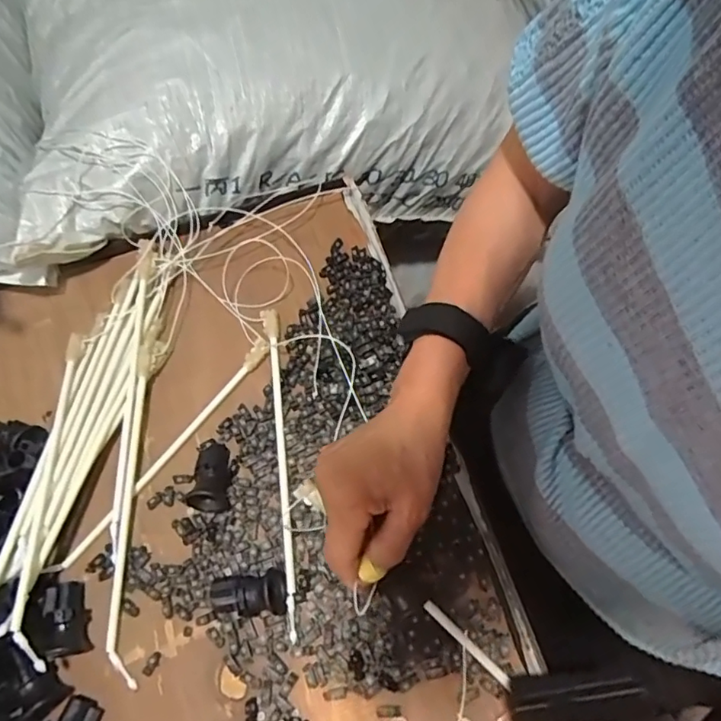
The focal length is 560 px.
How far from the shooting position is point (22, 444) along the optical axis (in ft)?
1.318

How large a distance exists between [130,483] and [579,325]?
0.340 m

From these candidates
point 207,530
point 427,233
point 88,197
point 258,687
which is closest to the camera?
point 258,687

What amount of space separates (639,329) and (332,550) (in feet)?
0.666

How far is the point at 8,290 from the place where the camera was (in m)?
0.488

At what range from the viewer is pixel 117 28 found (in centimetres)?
49.8

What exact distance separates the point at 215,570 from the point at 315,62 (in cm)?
45.3

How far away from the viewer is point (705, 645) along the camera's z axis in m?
0.357

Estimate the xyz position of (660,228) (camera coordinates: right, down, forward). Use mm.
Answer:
(122, -54, 227)

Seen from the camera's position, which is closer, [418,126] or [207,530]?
[207,530]

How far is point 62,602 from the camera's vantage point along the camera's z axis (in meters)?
0.391

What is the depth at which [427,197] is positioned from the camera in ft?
2.102

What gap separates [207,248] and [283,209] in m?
0.078

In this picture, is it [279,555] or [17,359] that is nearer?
[279,555]

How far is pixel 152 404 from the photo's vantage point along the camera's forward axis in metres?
0.451

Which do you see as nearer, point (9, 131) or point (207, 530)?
point (207, 530)

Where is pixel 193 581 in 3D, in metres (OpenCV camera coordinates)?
(-0.119, 0.158, 0.399)

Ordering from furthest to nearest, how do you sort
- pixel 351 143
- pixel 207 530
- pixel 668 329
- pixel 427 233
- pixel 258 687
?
1. pixel 427 233
2. pixel 351 143
3. pixel 207 530
4. pixel 258 687
5. pixel 668 329

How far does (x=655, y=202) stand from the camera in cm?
22.8

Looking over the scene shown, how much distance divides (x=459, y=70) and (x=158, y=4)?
30.3 cm

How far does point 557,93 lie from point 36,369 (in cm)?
44.5

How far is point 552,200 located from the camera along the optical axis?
395 mm

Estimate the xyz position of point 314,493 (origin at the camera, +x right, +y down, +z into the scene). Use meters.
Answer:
(-0.031, 0.089, 0.375)
